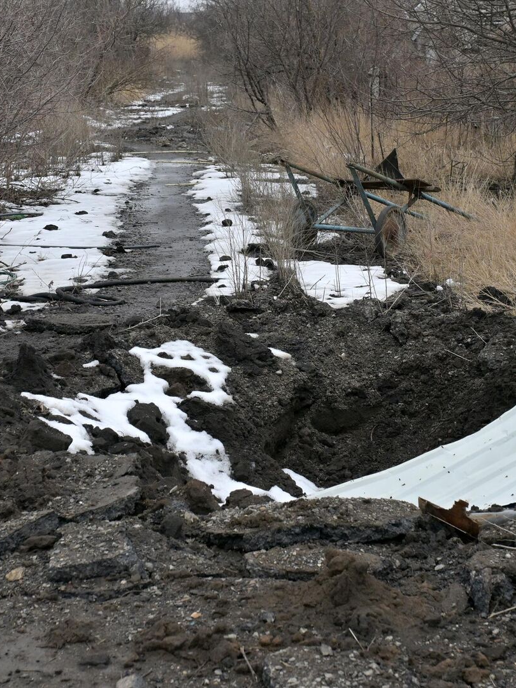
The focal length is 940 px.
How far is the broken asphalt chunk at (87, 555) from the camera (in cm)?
323.9
